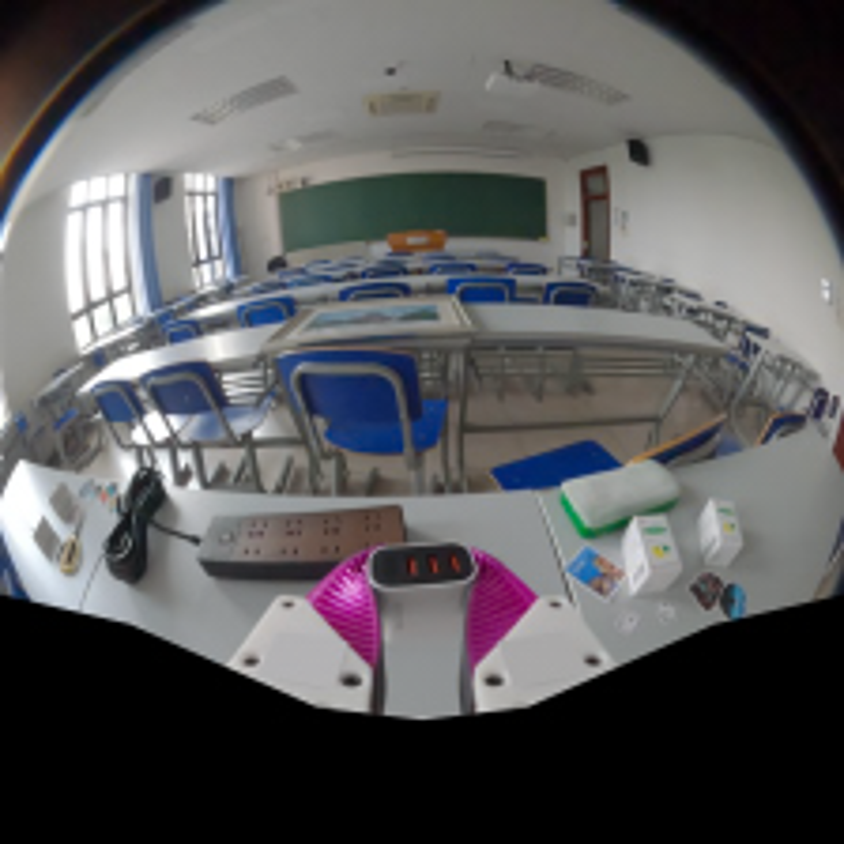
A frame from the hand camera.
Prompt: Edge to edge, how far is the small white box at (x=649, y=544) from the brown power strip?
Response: 22.7 centimeters

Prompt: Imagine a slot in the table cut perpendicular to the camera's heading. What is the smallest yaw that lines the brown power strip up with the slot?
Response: 9 degrees

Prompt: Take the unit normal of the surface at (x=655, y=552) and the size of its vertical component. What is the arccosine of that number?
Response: 3 degrees

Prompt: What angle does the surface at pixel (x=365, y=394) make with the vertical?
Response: 9 degrees

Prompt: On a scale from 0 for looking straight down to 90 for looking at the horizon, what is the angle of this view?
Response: 57 degrees

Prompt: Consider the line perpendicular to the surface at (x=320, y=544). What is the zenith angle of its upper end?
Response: 3 degrees

